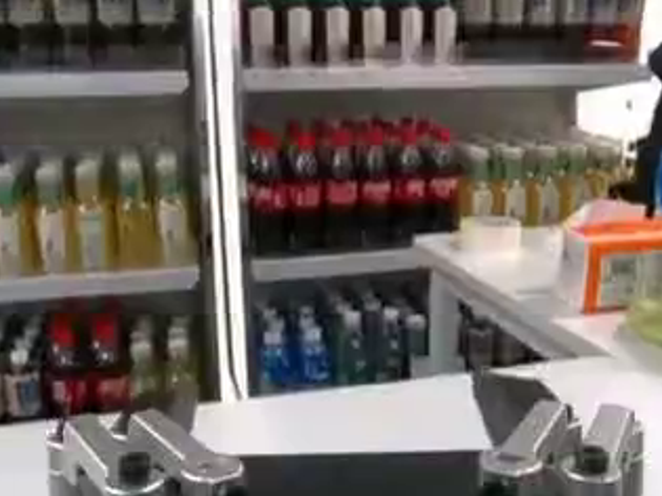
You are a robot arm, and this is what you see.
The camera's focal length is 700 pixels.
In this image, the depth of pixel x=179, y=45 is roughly 1.29 metres.
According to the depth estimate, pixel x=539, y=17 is 1.42 metres from the camera.
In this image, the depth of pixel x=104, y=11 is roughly 1.24 metres.
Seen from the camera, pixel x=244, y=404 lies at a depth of 0.58 metres.
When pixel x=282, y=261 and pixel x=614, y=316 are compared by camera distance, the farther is pixel x=282, y=261.
